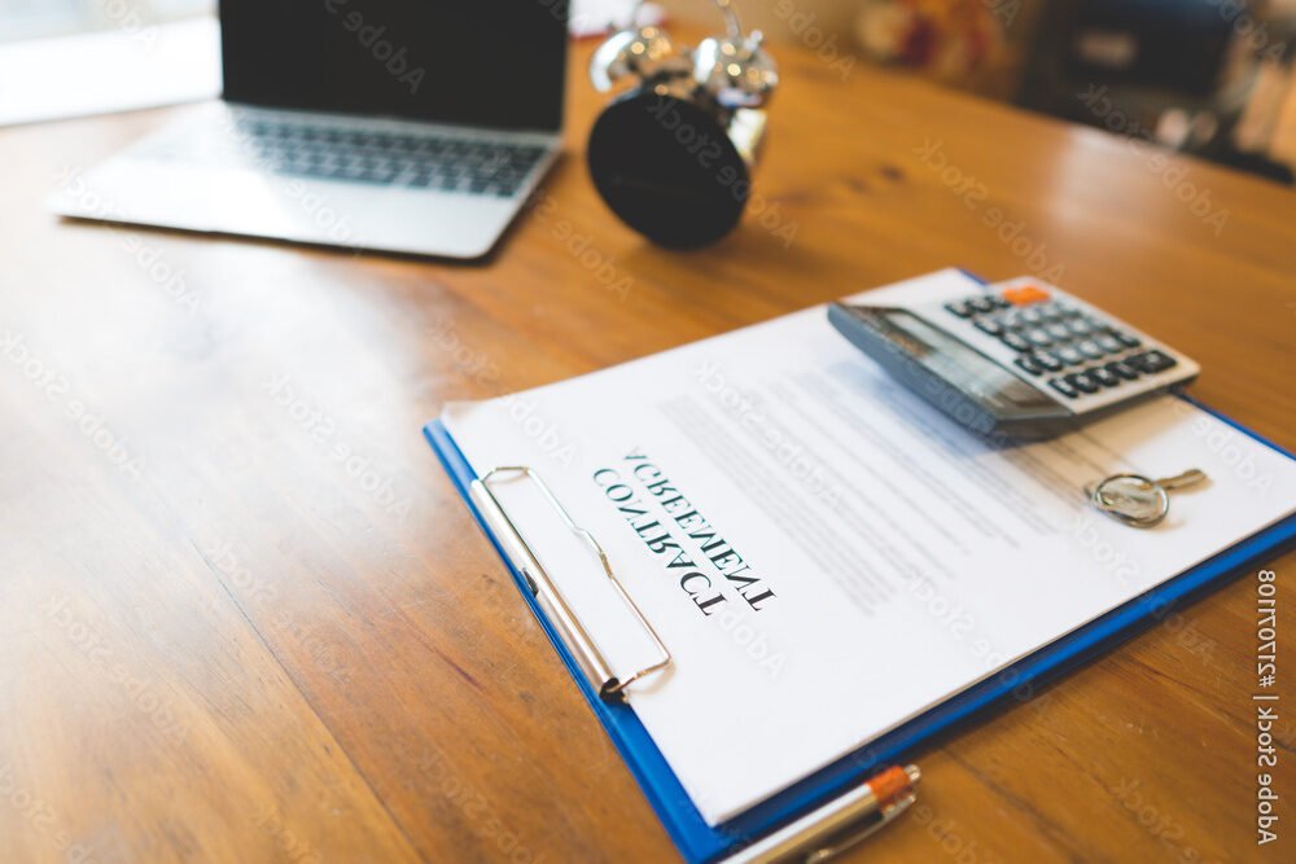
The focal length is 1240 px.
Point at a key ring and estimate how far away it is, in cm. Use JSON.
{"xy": [1138, 496], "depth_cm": 45.5}
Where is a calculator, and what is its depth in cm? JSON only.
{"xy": [1015, 356], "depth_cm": 50.3}
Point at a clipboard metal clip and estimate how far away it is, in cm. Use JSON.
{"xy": [550, 590], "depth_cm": 40.9}
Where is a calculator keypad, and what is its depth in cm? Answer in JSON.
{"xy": [1060, 340], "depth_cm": 51.7}
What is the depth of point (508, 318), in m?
0.56
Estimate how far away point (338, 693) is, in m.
0.39
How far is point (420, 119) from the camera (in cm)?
70.3
